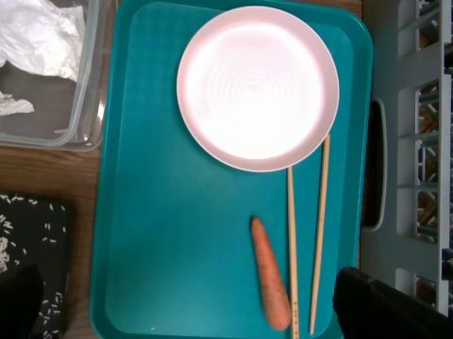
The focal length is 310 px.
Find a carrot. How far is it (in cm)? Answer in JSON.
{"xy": [276, 300], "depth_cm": 33.6}
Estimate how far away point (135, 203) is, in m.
0.347
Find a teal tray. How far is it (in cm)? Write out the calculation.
Position in the image: (175, 291)
Endpoints: (101, 163), (362, 183)
Size in pixels = sqrt((362 - 101)^2 + (183 - 163)^2) = 262 px
Actual size: about 30.1 cm
Distance = focal length * actual size / size in pixels = 310 * 30.1 / 262 = 35.6 cm
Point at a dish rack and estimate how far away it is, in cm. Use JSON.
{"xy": [427, 243], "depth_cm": 28.9}
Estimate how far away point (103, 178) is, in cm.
33.1
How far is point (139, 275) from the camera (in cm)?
34.7
